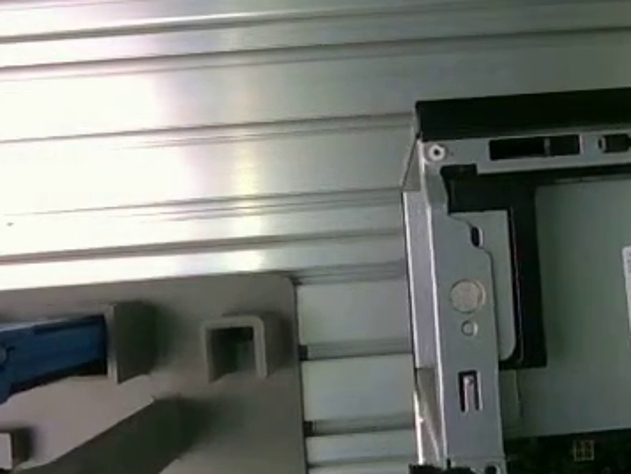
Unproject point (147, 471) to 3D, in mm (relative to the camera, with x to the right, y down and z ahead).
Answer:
(-73, 104, 320)

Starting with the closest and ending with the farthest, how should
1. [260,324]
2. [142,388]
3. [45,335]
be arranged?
[45,335] < [260,324] < [142,388]

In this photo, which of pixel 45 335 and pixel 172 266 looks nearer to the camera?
pixel 45 335

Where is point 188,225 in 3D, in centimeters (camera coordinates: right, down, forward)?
(-6.6, -0.6, 38.0)

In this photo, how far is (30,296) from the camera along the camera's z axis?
38.4 centimetres

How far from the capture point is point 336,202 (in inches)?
14.67

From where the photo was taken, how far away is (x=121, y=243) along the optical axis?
38.3 cm

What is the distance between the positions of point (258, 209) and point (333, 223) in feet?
0.131

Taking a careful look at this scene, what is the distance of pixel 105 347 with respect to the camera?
1.118 feet

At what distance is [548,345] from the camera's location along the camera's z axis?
0.206 metres

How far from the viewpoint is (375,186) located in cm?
37.1

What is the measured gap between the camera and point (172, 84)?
0.383 m

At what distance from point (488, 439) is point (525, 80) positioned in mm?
232

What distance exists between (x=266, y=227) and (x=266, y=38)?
0.102 meters

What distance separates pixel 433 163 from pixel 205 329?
0.169 metres

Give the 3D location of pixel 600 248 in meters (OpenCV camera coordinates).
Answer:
(0.087, 0.004, 0.205)

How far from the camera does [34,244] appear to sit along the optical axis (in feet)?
1.273

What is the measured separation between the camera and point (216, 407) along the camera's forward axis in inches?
14.58

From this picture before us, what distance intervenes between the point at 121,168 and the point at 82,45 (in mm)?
70

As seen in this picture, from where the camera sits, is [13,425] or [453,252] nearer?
[453,252]

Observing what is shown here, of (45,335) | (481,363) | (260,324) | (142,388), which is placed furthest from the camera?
(142,388)

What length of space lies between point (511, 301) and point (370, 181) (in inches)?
7.26
